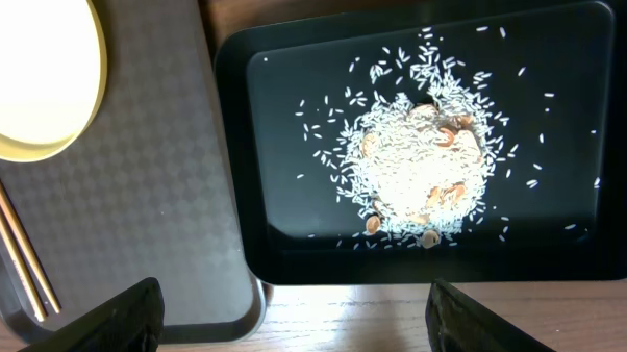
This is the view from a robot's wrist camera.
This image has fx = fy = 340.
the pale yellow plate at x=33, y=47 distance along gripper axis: 23.1 cm
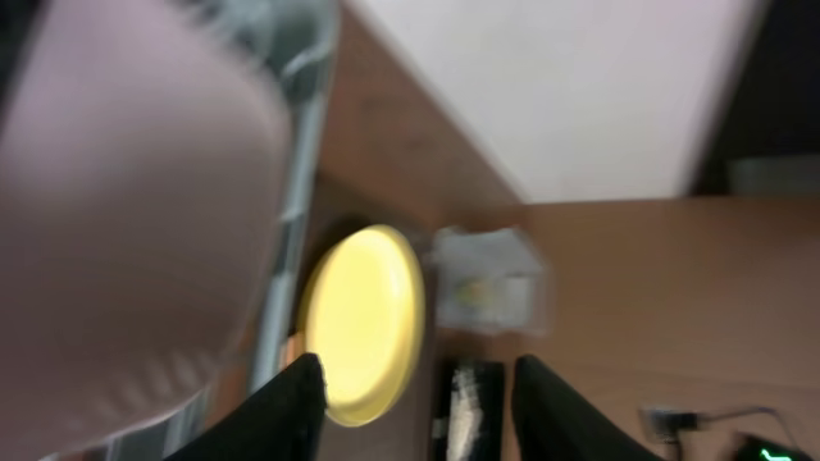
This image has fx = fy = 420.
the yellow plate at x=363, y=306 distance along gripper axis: 28.5 cm
